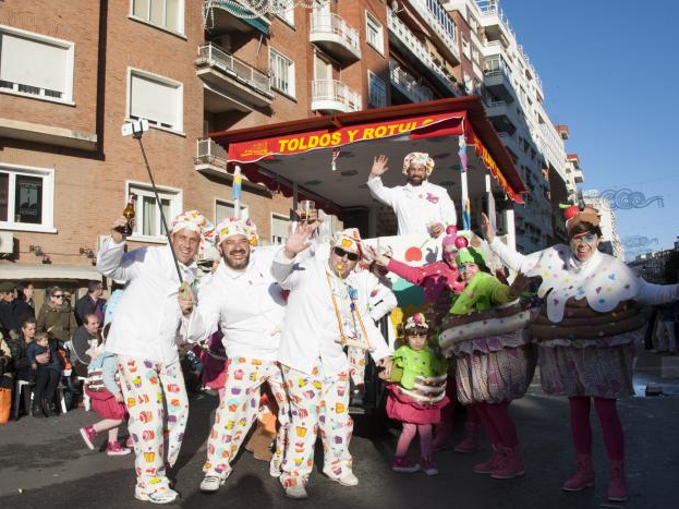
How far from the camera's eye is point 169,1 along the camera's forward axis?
21.2 metres

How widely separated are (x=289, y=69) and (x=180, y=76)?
6676mm

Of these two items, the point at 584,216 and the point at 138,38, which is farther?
the point at 138,38

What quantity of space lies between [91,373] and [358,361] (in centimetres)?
289

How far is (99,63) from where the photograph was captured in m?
18.9

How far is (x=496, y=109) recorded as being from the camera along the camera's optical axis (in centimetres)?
5160

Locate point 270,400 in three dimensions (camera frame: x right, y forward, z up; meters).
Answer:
(-0.63, 5.93, -1.34)

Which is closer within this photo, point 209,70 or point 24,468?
point 24,468

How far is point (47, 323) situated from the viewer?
11.4 m

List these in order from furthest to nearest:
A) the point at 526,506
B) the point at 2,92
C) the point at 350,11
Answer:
the point at 350,11
the point at 2,92
the point at 526,506

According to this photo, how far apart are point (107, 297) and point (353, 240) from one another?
14.2 meters

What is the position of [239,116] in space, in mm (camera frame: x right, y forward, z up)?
(-3806, 24283, 5253)

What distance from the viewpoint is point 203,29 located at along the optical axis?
22.1 m

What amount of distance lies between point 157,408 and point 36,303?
44.6 feet

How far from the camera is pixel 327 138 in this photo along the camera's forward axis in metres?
8.56

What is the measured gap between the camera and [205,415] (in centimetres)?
862

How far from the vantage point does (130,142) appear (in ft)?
63.9

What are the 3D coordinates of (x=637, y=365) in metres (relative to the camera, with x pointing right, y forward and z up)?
(6.60, 14.64, -2.46)

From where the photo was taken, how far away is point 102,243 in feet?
14.6

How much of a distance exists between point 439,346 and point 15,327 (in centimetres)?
843

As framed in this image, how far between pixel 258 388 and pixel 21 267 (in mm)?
13545

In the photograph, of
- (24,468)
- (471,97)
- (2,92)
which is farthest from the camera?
(2,92)

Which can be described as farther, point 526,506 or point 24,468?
point 24,468
